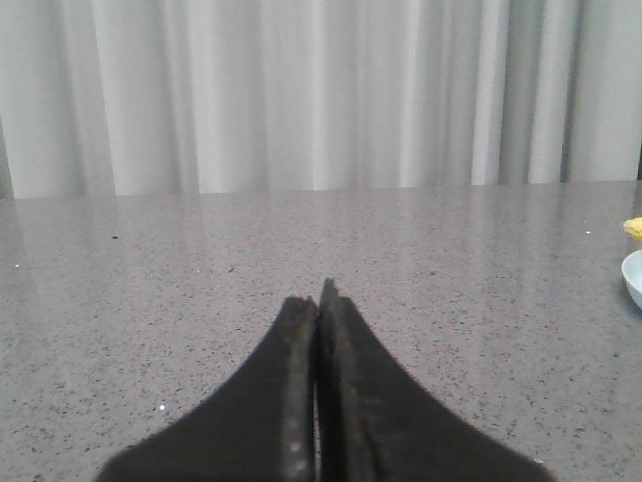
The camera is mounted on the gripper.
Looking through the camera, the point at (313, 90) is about 71.5cm away.
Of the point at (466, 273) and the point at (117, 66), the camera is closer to the point at (466, 273).
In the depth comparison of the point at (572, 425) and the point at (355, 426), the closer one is the point at (355, 426).
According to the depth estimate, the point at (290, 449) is 6.3cm from the camera.
